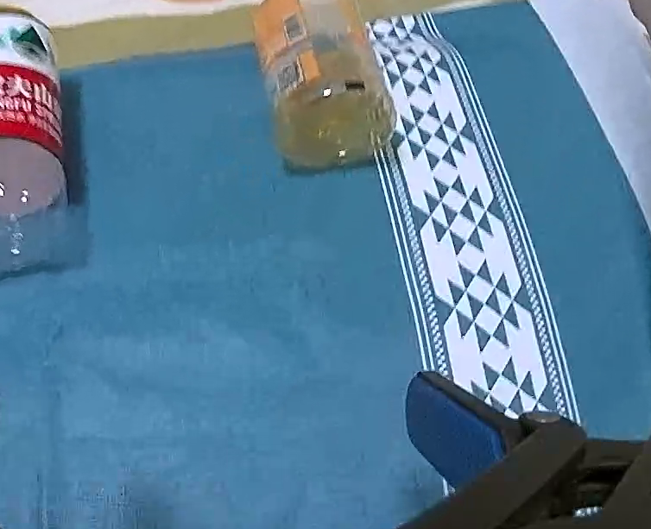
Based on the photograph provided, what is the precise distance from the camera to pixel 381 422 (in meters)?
0.268

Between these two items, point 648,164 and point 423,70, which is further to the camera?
point 423,70

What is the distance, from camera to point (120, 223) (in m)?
0.299

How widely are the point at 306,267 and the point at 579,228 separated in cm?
14.6

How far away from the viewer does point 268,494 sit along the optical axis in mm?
249

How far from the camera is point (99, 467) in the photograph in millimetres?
246

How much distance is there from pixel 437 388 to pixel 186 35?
57.2 cm

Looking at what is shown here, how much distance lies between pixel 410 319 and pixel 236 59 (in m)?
0.182

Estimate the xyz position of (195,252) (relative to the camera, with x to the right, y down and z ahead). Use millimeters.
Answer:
(-60, -6, 297)

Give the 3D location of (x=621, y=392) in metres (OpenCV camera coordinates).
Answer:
(0.143, 0.061, 0.281)

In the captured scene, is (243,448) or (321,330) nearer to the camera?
(243,448)

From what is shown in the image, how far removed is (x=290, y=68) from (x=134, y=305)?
130mm

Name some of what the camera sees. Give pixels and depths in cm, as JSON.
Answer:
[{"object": "yellow cup", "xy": [321, 75], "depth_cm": 28.0}, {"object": "blue cloth", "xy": [187, 256], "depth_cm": 29.5}]

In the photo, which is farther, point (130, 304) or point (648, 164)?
point (648, 164)

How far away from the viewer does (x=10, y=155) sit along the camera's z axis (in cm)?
24.8

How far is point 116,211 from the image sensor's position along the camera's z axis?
301mm

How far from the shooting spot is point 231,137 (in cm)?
32.9

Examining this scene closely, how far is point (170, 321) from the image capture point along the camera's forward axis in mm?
279
